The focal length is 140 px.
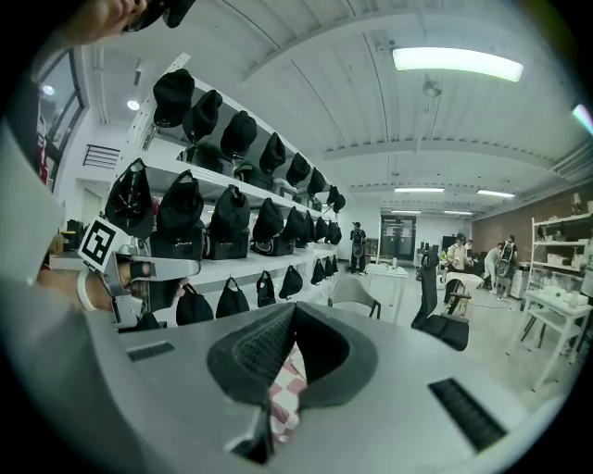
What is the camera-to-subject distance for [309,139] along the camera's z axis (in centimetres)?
205.9

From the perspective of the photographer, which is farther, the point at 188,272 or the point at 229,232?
the point at 229,232

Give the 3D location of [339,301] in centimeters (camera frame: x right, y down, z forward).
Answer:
(43.1, 67.3, 128.4)

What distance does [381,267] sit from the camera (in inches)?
81.75

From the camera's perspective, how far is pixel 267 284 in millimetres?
767

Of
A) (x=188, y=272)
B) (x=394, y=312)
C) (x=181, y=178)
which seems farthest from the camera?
(x=394, y=312)

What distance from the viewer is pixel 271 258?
3.118 ft

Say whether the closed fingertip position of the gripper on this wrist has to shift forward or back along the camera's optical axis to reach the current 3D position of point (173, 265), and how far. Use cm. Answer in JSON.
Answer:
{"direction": "forward", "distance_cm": 5.7}

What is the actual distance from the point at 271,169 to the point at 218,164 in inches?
11.40

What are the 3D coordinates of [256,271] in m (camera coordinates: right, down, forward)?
(-0.219, 0.204, 0.728)

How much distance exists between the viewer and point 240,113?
48.5 centimetres

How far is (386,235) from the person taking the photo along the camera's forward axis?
418.9cm

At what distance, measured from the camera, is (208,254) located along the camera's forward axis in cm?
70.6

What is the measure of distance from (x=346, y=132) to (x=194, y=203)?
2.301 meters

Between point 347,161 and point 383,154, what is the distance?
0.745 metres

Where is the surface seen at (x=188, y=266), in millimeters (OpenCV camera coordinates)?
(-170, 50, 185)

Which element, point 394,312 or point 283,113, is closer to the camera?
point 283,113

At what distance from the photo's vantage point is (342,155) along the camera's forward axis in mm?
2224

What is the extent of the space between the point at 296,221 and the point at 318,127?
1.780 m

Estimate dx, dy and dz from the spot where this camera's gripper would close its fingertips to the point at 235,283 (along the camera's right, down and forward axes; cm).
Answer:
(-27.5, 17.8, 49.2)

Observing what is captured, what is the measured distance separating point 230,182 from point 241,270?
41.9 centimetres

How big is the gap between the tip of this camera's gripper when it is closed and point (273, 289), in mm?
762

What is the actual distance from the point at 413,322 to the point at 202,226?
6.138 ft

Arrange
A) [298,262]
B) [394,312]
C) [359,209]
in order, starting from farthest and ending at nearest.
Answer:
[359,209] > [394,312] > [298,262]

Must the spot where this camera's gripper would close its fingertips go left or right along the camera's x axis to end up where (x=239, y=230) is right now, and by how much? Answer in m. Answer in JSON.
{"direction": "left", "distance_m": 0.236}

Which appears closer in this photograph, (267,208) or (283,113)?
(267,208)

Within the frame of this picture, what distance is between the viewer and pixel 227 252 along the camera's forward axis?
0.777m
